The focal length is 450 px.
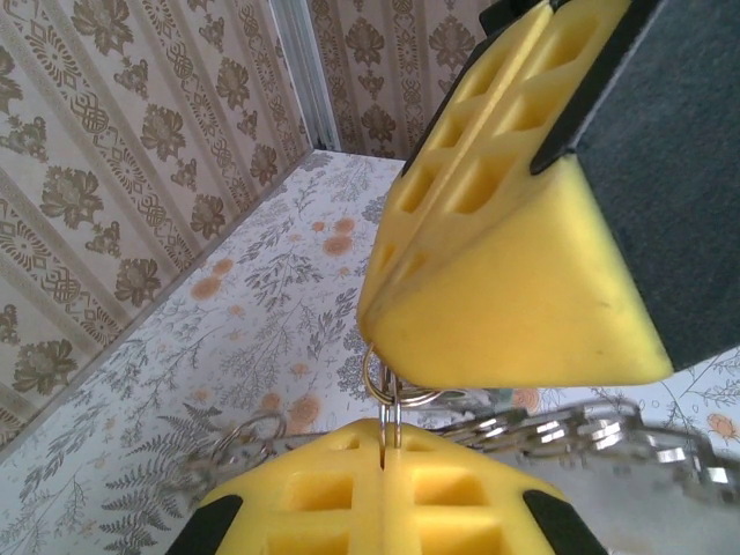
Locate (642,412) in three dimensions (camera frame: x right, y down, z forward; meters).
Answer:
(0.233, 0.116, 0.388)

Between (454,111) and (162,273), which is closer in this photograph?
(454,111)

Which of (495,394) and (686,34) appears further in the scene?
(495,394)

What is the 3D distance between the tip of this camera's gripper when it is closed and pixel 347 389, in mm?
367

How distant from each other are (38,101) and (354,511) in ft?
1.82

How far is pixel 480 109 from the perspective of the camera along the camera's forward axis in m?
0.07

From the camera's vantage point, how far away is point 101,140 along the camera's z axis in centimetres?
51.0

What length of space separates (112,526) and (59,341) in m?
0.24

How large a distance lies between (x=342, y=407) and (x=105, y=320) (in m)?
0.34

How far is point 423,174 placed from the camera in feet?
0.28

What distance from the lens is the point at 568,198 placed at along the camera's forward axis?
0.164ft

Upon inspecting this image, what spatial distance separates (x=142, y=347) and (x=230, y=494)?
0.54m

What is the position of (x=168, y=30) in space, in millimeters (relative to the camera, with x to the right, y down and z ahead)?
(-254, -306, 551)

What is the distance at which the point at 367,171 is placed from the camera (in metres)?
0.73

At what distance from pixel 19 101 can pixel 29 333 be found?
24.1cm

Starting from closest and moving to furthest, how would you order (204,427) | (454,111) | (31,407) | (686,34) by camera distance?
1. (686,34)
2. (454,111)
3. (204,427)
4. (31,407)

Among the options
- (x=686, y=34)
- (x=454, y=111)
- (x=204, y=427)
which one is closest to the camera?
(x=686, y=34)

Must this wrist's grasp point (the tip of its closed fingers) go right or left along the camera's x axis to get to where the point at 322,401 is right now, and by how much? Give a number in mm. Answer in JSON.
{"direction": "left", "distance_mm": 53}

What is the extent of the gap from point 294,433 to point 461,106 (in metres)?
0.40

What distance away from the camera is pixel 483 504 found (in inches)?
2.48

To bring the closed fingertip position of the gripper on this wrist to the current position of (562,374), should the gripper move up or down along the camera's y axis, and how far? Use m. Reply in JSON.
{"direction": "up", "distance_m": 0.021}

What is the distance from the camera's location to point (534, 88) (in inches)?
2.55

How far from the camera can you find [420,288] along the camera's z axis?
0.208 ft

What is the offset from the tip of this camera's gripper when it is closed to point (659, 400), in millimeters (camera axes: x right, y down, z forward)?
(250, 73, 299)

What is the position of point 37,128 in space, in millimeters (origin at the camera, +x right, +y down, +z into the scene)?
(-342, -152, 454)

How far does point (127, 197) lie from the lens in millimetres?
555

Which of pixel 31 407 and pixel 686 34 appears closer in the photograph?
pixel 686 34
